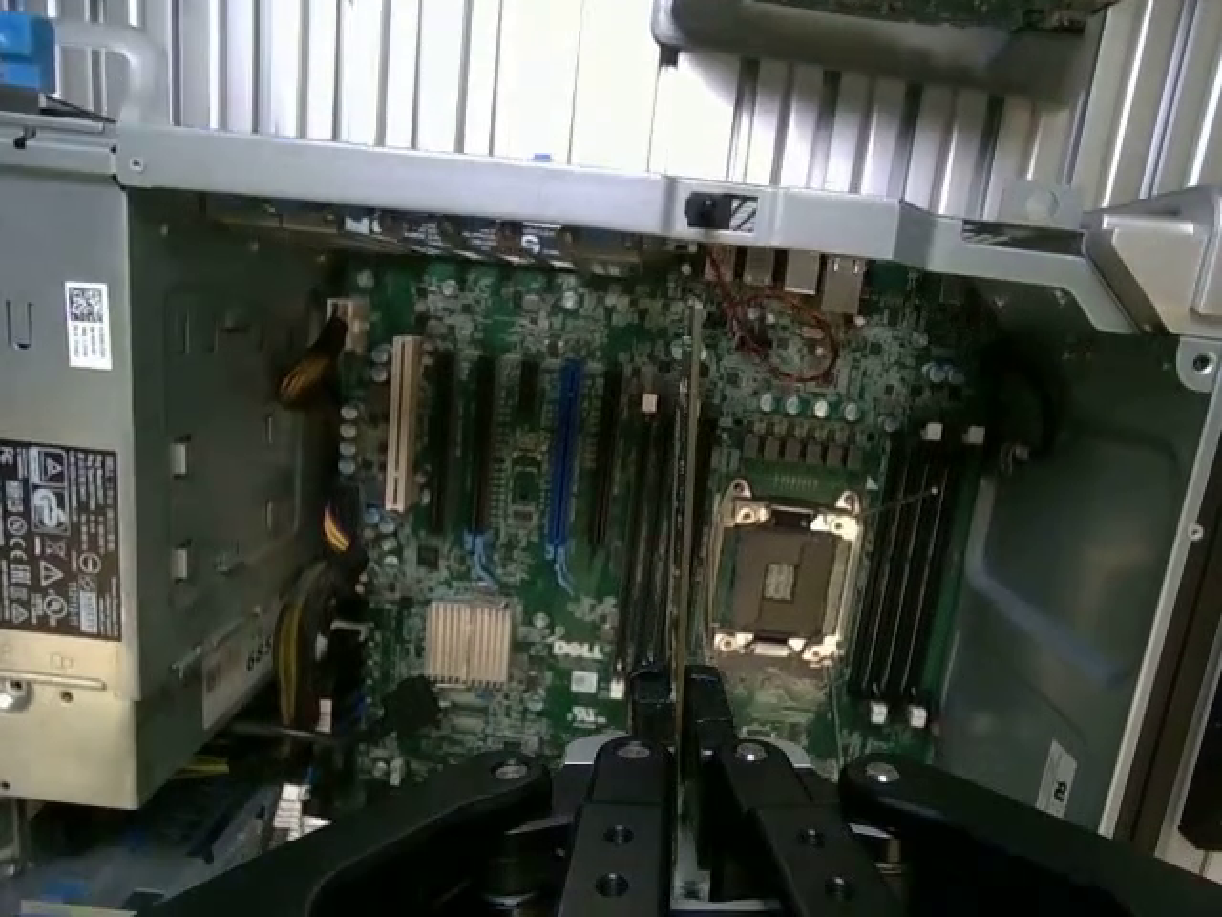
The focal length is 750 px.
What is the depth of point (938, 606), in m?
0.39
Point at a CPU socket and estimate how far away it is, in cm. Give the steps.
Position in the image: (783, 554)
Endpoints: (774, 658), (791, 502)
Size in the image = sqrt((791 - 774)^2 + (658 - 502)^2) = 157 px
True size: about 8.3 cm
Depth = focal length * true size / size in the image = 750 * 8.3 / 157 = 39.6 cm
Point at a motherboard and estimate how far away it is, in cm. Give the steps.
Position in the image: (804, 507)
Endpoints: (359, 520), (968, 504)
Size in the image = sqrt((968 - 359)^2 + (520 - 504)^2) = 609 px
True size: about 30.7 cm
Depth = focal length * true size / size in the image = 750 * 30.7 / 609 = 37.8 cm
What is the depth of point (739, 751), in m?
0.11
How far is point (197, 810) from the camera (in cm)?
34.3
